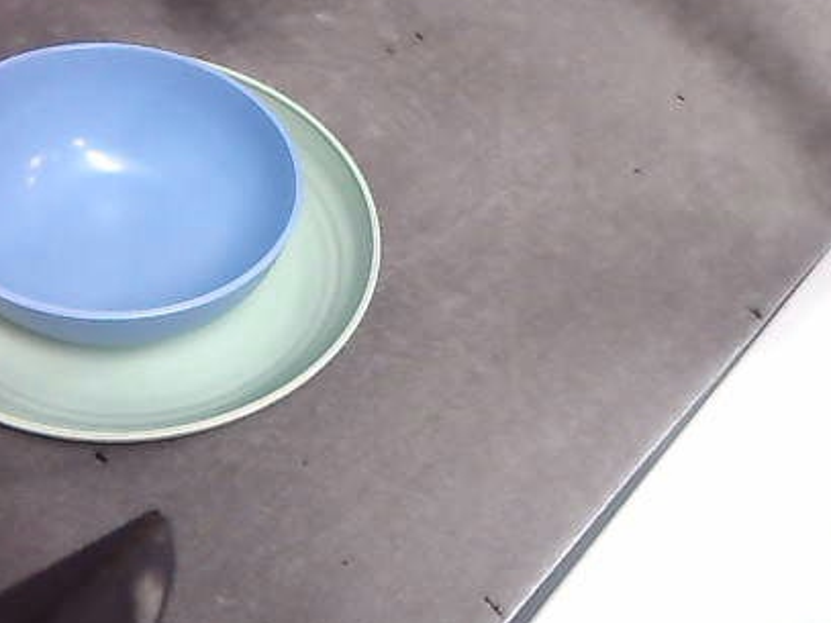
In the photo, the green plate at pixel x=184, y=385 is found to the left of the gripper.
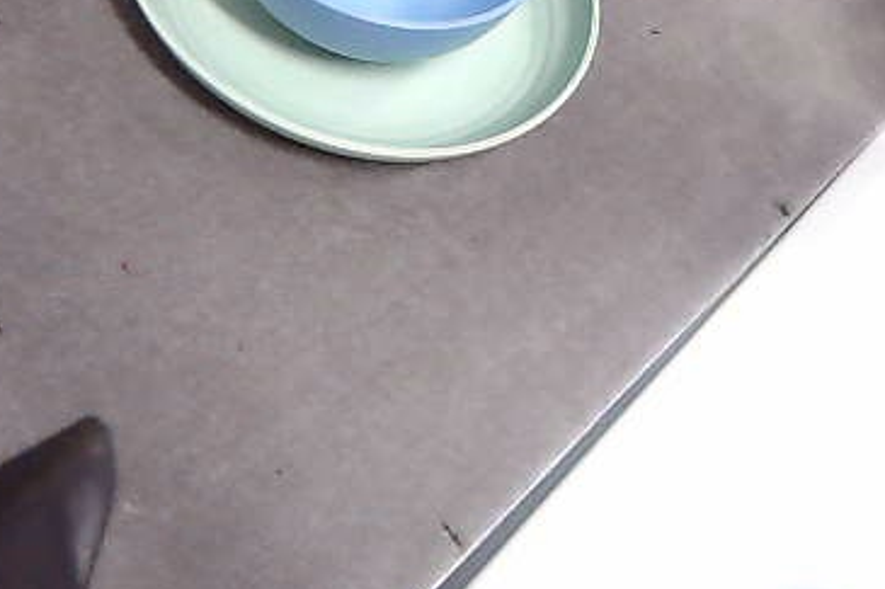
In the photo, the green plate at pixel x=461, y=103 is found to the left of the gripper.
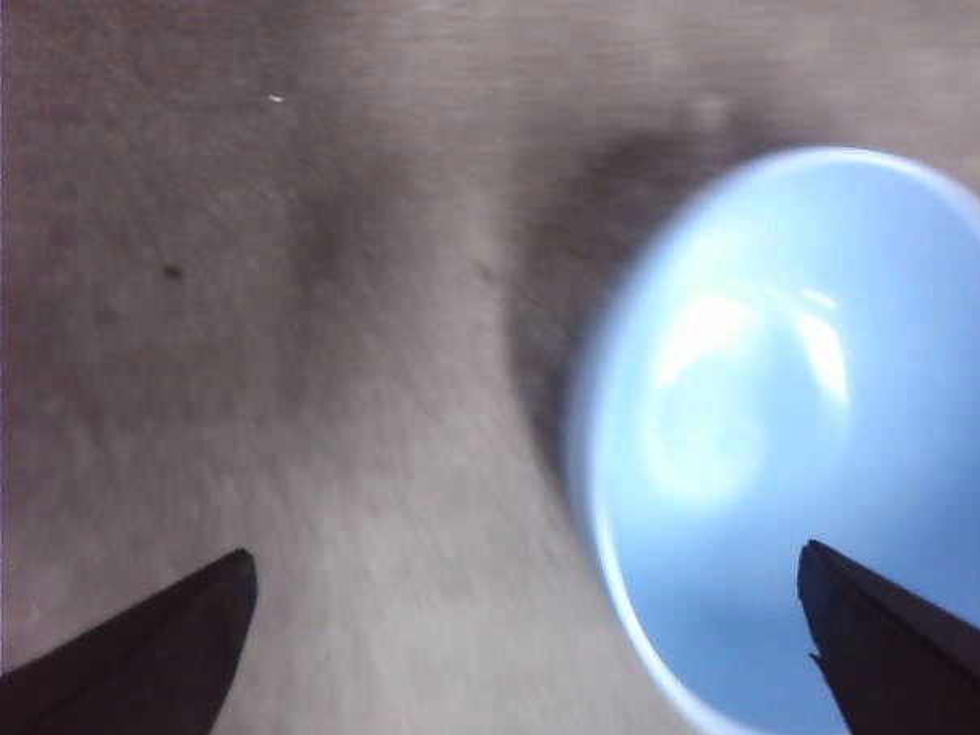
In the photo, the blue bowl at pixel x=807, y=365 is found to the right of the gripper.
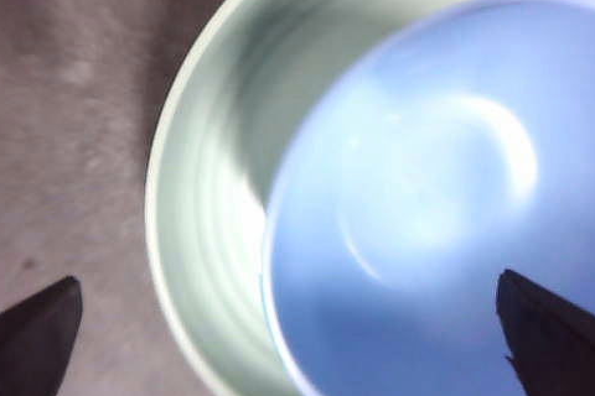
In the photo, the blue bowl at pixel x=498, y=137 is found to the right of the gripper.
